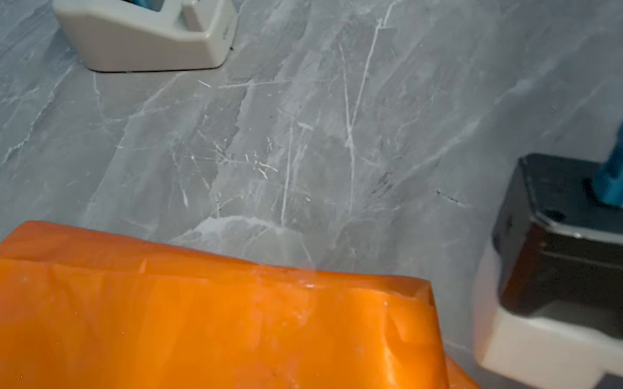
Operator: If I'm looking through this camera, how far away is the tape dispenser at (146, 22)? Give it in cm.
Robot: 29.1 cm
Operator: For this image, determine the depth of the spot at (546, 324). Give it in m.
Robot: 0.101 m
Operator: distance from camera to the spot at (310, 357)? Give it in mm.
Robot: 124 mm
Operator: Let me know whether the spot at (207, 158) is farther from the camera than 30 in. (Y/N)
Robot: N
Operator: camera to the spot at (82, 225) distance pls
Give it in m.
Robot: 0.265 m
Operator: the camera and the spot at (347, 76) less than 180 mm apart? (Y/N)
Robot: N
